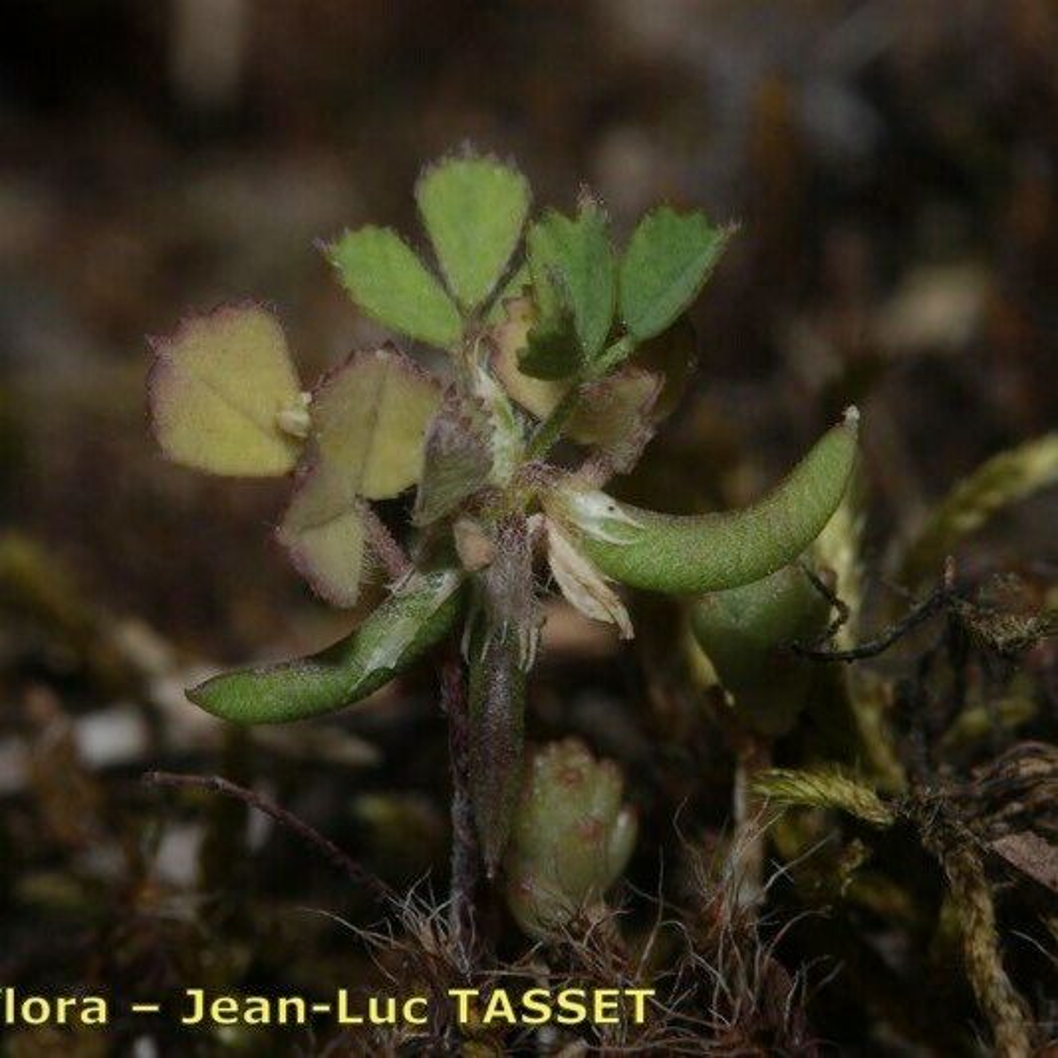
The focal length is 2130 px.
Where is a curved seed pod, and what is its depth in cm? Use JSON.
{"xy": [713, 536], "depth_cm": 6.2}
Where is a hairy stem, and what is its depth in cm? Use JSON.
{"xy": [461, 806], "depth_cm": 6.5}
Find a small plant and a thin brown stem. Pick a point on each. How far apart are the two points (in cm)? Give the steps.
Small plant: at (483, 471), depth ≈ 6.1 cm
Thin brown stem: at (280, 818), depth ≈ 6.6 cm
Difference across the image ≈ 1.2 cm
Depth difference = 6.6 - 6.1 = 0.5 cm
Straight-line distance = √(difference across the image² + depth difference²) = √(1.2² + 0.5²) = 1.3 cm
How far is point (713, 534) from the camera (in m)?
0.062
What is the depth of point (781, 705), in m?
0.069
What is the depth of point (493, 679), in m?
0.062
